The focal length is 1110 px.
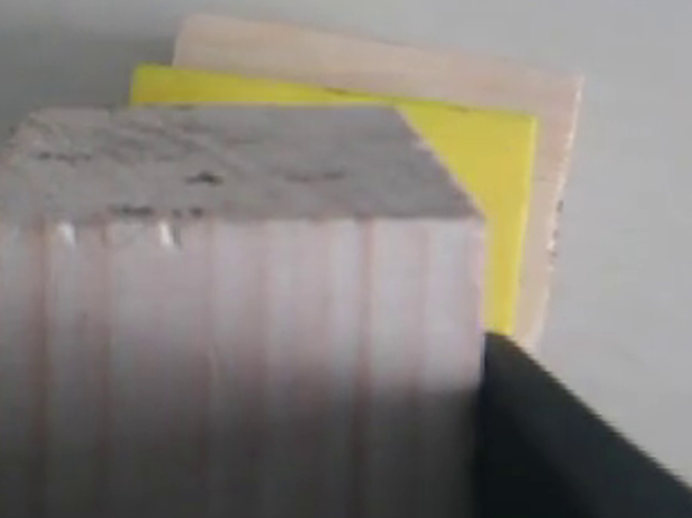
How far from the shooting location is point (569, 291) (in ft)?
1.014

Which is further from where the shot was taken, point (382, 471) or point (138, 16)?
point (138, 16)

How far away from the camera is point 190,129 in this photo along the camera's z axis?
12.5 centimetres

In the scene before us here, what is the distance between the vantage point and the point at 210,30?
29.1 cm

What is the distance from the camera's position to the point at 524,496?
0.097 metres

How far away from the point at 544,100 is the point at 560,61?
0.039ft

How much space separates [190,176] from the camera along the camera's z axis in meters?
0.108

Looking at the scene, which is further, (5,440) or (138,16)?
(138,16)

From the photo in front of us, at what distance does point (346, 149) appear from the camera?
4.78 inches

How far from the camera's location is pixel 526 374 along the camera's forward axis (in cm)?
10.6

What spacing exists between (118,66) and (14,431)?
22.1 cm

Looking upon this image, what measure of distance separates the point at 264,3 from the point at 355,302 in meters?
0.215

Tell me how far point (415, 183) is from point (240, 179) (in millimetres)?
17

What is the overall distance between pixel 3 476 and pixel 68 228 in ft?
0.075

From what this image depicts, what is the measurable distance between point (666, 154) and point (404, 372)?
0.720 feet

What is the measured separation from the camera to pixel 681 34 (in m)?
0.300

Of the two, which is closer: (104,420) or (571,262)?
(104,420)

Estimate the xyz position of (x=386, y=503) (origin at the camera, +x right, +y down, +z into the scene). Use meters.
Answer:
(0.003, 0.022, 0.105)

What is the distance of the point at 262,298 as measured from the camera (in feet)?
0.321

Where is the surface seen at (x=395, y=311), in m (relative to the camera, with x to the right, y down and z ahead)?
(0.004, 0.005, 0.101)

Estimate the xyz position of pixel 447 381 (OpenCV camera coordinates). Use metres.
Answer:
(0.009, 0.011, 0.103)
